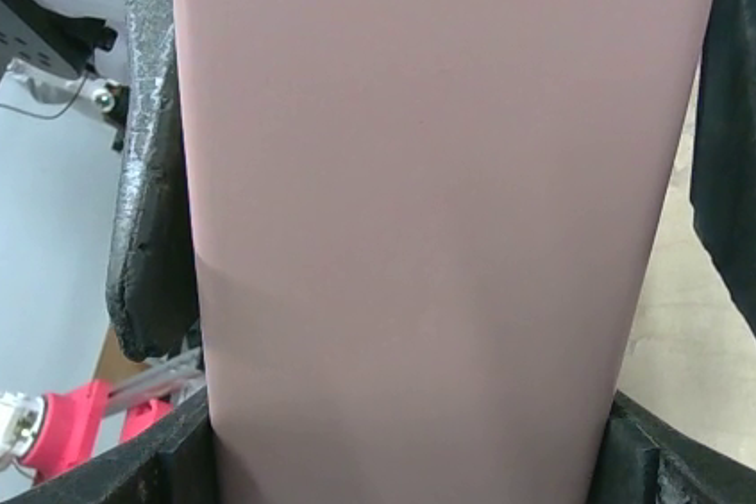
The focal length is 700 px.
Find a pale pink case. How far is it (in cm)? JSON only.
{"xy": [435, 70], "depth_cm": 8.9}
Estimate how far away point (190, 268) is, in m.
0.12
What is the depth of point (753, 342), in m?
0.41
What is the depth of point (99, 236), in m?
2.54
